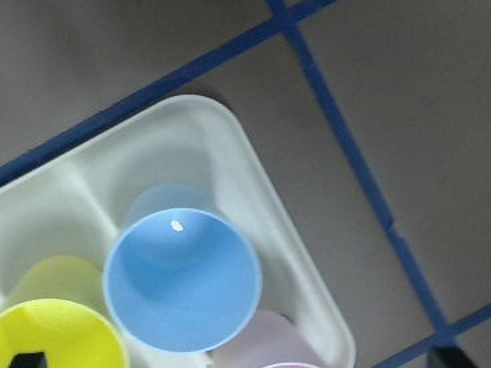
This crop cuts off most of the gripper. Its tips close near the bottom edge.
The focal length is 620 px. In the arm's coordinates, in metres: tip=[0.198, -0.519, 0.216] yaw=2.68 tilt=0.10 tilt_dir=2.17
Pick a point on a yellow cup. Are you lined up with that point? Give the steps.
Yellow cup: pixel (52, 312)
Spot straight below the gripper: (183, 201)
Error right in the picture ≈ -0.077 m
Error up in the picture ≈ -0.079 m
Picture right, in the arm's axes = (cos(yaw), sin(yaw)) = (cos(2.68), sin(2.68)) = (-0.895, 0.445)
Picture up, in the arm's axes = (-sin(yaw), cos(yaw)) = (-0.445, -0.895)
Move = error right · picture right + error up · picture up = -0.077 · (-0.895, 0.445) + (-0.079) · (-0.445, -0.895) = (0.104, 0.036) m
New position = tip + move = (0.198, -0.519) + (0.104, 0.036) = (0.302, -0.483) m
Distance to move = √(0.104² + 0.036²) = 0.110 m
Lined up (within 0.02 m)? 0.110 ≥ 0.02, so no
